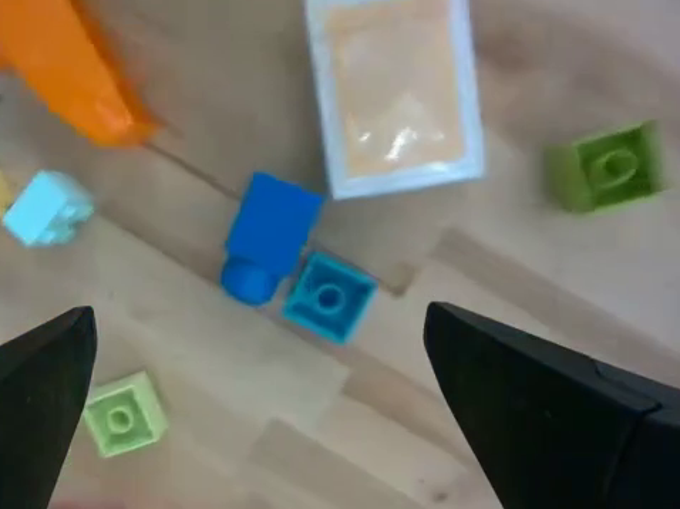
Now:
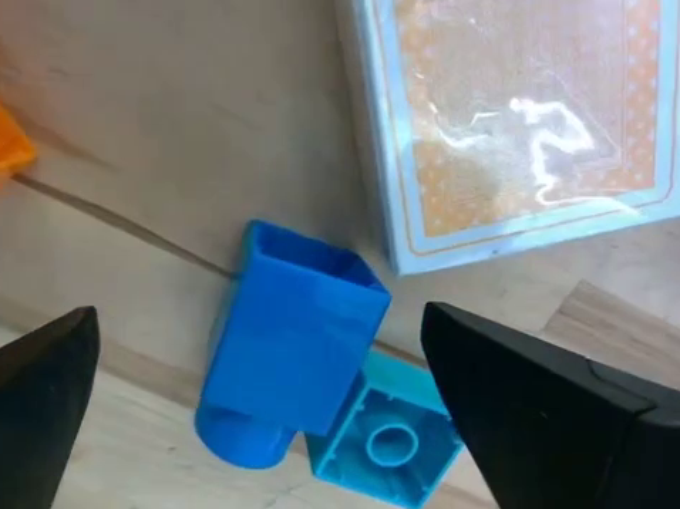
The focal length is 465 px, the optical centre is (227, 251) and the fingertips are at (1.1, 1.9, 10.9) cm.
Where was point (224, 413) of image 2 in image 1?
[238, 261]
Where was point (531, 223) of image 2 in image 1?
[401, 175]
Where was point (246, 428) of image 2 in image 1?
[250, 269]
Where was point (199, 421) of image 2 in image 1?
[224, 273]
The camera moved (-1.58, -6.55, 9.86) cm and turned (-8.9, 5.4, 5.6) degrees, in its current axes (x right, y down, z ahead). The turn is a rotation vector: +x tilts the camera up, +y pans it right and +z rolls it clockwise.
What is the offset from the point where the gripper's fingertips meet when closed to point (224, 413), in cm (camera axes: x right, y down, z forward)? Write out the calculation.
Match in image 1: (238, 261)
Lens distortion: small
Corrected for the turn = (238, 261) rotated by (8.9, -5.4, -5.6) degrees = (191, 189)
Disparity in y = 189 - 413 = -224 px
Pixels from centre = 189 - 251 = -62 px
Depth = (focal length * move down - pixels from centre * move ahead) / disparity = (465 * (-6.55) - (-62) * 9.86) / (-224) = (-3045.75 - (-611.32)) / (-224) = -2434.43 / (-224) = 10.9 cm
Right of the camera = (x - centre x) * depth / focal length = (224 - 227) * 10.9 / 465 = -0.1 cm
Down from the camera = (y - centre y) * depth / focal length = (413 - 251) * 10.9 / 465 = 3.8 cm
Offset = (right, down, depth) - fingertips = (-0.1, 3.8, 10.9) - (1.1, 1.9, 10.9) = (-1.2, 1.9, 0.0) cm
Between the fingers? no
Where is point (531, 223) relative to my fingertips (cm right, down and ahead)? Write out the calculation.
Match in image 1: (401, 175)
Lens distortion: small
Corrected for the turn = (401, 175) rotated by (8.9, -5.4, -5.6) degrees = (347, 87)
Disparity in x = 347 - 531 = -184 px
Pixels from centre = 347 - 227 = 120 px
Depth = (focal length * move right - pixels from centre * move ahead) / disparity = (465 * (-1.58) - 120 * 9.86) / (-184) = (-734.7 - 1183.2) / (-184) = -1917.9 / (-184) = 10.4 cm
Right of the camera = (x - centre x) * depth / focal length = (531 - 227) * 10.4 / 465 = 6.8 cm
Down from the camera = (y - centre y) * depth / focal length = (223 - 251) * 10.4 / 465 = -0.6 cm
Offset = (right, down, depth) - fingertips = (6.8, -0.6, 10.4) - (1.1, 1.9, 10.9) = (5.7, -2.5, -0.5) cm
Between the fingers? no
